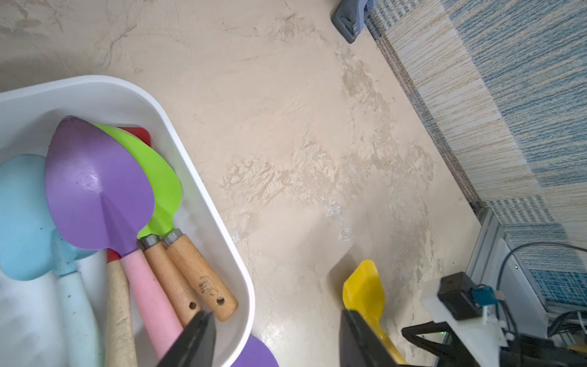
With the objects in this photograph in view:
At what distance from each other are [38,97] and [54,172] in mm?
52

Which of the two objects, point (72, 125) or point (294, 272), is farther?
point (294, 272)

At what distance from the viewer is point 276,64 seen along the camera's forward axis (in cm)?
38.2

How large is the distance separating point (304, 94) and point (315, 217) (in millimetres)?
176

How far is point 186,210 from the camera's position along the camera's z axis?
0.263 metres

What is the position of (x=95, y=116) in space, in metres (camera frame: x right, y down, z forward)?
(-0.182, -0.057, 0.227)

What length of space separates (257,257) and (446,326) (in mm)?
215

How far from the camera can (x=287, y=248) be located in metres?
0.333

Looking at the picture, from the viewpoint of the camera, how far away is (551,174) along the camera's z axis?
20.83 inches

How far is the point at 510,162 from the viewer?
560mm

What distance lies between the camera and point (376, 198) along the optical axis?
44.1cm

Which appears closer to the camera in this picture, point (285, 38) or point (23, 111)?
point (23, 111)

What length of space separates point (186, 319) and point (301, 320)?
0.150 meters

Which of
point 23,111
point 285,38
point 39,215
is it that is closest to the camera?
point 23,111

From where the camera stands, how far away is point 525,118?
501mm

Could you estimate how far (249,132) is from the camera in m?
0.335

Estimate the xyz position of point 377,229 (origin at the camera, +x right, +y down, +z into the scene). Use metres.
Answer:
(0.131, 0.068, 0.427)

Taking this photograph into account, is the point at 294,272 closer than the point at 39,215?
No

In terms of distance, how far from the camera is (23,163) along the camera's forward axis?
0.639 feet

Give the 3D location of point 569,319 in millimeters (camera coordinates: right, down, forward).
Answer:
(623, 289, 643)

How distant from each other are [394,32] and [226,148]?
0.462m

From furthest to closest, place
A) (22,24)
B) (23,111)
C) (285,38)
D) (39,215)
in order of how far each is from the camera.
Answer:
(285,38) → (22,24) → (39,215) → (23,111)

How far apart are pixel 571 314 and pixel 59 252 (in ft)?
3.134
